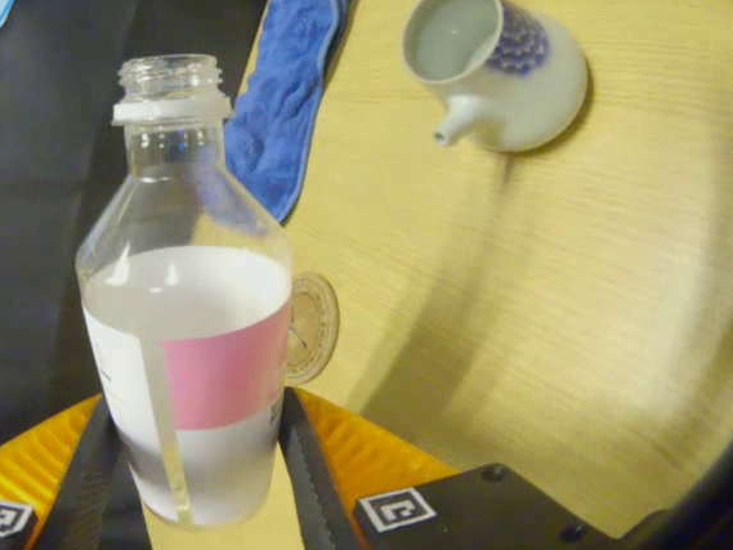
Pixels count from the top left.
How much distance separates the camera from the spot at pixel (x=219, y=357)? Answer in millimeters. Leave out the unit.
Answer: 93
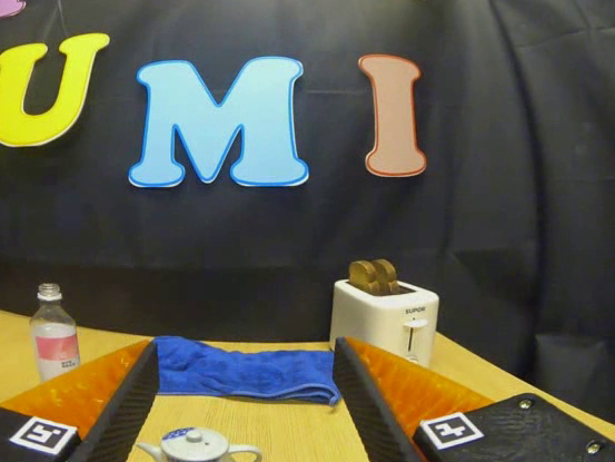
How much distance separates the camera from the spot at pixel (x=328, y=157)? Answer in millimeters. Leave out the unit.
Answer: 696
